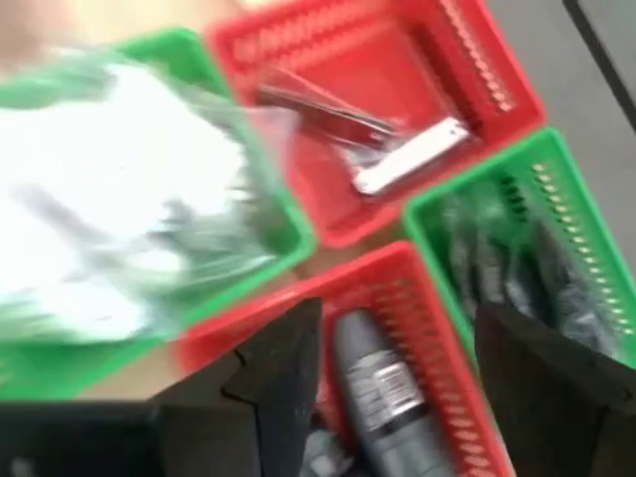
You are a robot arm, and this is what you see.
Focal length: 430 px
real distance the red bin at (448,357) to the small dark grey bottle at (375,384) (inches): 1.5
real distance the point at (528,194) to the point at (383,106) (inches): 4.2
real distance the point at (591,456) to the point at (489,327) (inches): 1.4
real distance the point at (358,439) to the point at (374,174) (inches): 5.7
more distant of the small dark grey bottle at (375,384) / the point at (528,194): point at (528,194)
